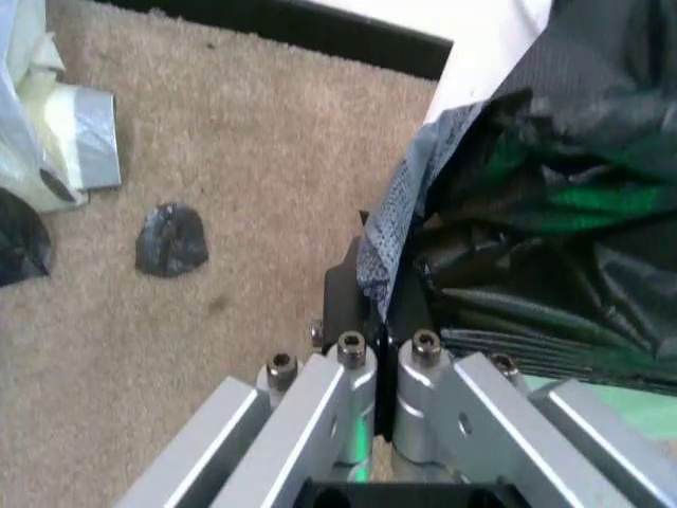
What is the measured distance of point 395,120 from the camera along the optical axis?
493mm

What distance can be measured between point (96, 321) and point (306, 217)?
8.33 inches

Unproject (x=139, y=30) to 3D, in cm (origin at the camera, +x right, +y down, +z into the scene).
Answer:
(-24.8, -21.4, 42.7)

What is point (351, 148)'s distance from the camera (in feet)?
1.471

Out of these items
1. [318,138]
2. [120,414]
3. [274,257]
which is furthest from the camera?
[318,138]

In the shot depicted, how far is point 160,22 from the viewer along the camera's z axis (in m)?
0.441

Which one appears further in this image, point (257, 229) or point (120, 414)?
point (257, 229)

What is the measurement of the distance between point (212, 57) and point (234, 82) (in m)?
0.041

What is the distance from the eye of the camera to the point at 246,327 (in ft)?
1.068

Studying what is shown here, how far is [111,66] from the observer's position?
1.296 feet

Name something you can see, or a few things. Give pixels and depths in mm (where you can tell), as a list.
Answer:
- bag (550, 212)
- black scrap (170, 238): 336 mm
- bin (496, 32)

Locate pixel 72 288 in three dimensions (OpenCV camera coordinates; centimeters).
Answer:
(-23.3, 2.1, 29.9)

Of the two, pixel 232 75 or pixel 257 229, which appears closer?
pixel 257 229

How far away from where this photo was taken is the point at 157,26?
437 mm

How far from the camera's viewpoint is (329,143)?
44.2cm

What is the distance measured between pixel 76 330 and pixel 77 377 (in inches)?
1.22

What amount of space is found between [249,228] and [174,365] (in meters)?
0.126

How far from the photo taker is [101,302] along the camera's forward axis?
301 mm
